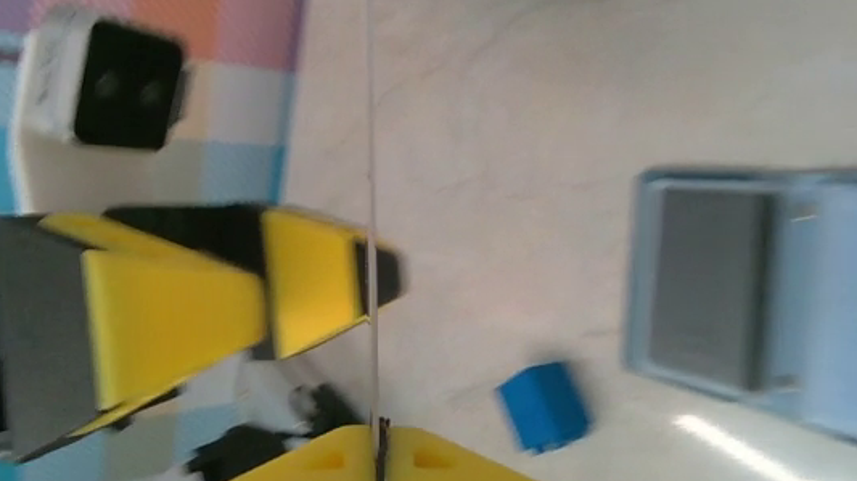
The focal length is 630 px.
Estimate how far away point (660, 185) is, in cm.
30.7
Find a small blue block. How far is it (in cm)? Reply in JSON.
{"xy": [541, 398], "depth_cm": 34.6}
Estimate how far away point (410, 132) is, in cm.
50.0
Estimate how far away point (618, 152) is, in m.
0.339
